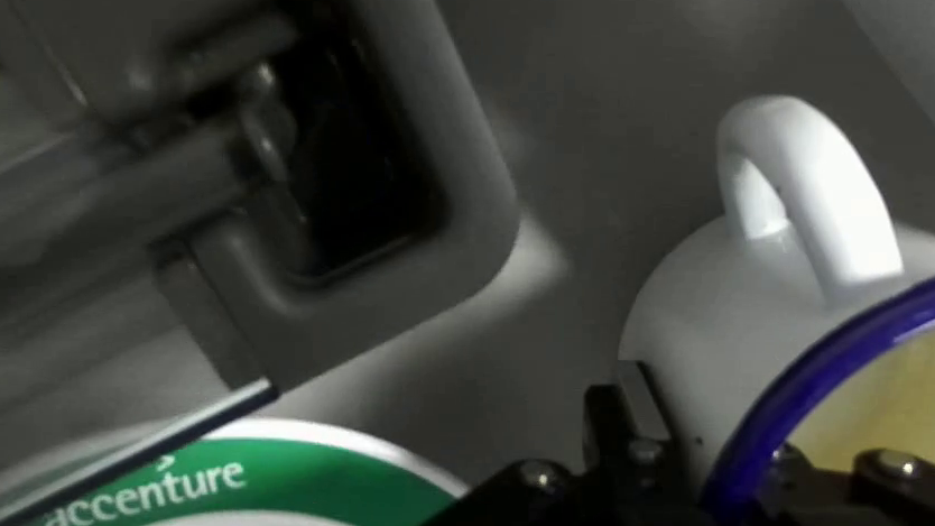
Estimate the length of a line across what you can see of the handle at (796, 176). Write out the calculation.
Actual span ~ 3.5 cm
Edge pixels: (773, 96), (831, 294)
Span in the image = sqrt((831 - 773)**2 + (294 - 96)**2) = 206 px
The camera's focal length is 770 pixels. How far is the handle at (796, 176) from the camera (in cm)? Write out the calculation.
Depth = focal length * actual span / span in the image = 770 * 3.5 / 206 = 13.1 cm
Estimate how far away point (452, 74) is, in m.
0.109
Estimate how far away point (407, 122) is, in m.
0.111
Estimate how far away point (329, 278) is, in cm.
11.9
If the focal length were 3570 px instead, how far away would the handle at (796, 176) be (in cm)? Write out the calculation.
Depth = focal length * actual span / span in the image = 3570 * 3.5 / 206 = 60.7 cm
